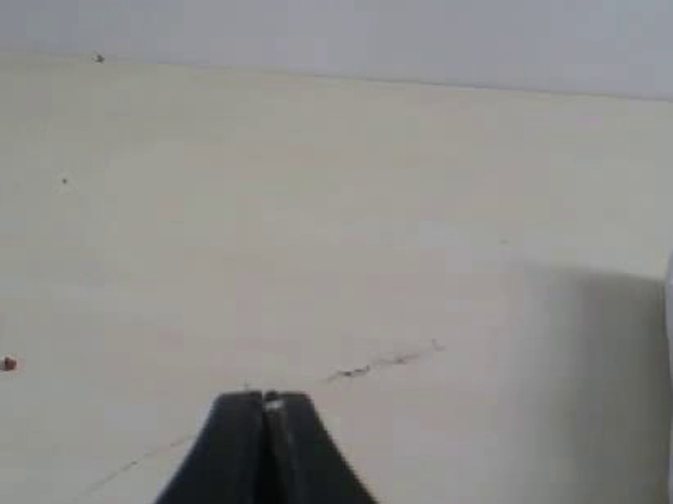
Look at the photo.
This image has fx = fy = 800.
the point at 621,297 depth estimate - 0.444 meters
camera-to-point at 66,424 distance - 0.340 meters
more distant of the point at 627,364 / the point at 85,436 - the point at 627,364
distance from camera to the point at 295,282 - 0.434 meters
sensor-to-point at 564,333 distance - 0.416 meters
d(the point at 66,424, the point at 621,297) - 0.289 meters
